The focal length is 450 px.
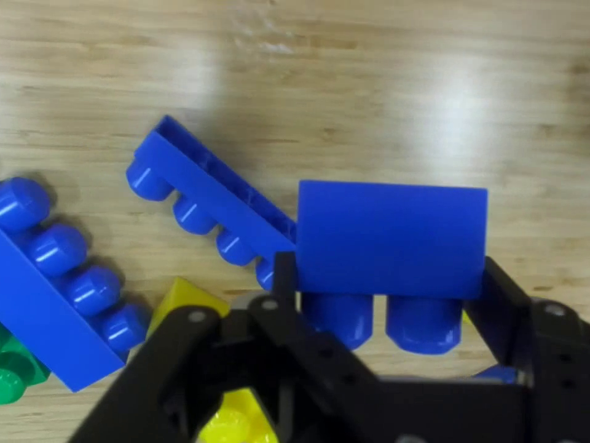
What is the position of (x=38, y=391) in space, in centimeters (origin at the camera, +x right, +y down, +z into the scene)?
(-18.1, 12.0, 32.2)

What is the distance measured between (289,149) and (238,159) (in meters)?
0.032

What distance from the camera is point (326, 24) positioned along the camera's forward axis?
0.814 ft

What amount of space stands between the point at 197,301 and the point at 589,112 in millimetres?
282

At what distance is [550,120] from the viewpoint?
289 mm

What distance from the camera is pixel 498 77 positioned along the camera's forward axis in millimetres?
273

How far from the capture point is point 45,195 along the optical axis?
10.06 inches

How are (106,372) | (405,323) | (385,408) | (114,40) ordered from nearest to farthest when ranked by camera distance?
1. (385,408)
2. (405,323)
3. (114,40)
4. (106,372)

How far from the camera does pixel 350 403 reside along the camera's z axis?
7.9 centimetres

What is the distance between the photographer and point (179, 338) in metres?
0.105

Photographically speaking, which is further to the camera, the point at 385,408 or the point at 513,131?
the point at 513,131

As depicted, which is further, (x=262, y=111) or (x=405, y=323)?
(x=262, y=111)

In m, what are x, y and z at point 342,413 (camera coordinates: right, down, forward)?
(0.008, 0.033, 0.077)

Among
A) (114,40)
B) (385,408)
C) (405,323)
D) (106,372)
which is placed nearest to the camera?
(385,408)

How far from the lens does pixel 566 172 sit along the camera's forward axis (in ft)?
1.002

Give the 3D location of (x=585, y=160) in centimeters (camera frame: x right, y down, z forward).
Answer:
(19.8, -4.1, 30.4)

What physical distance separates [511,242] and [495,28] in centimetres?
14.7

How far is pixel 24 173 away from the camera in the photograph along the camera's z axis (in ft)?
0.851

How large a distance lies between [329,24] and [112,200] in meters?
0.161

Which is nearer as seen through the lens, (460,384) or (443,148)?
(460,384)

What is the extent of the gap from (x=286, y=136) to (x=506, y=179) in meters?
0.153

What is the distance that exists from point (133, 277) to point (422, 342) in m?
0.205

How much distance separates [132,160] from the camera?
26.3 cm
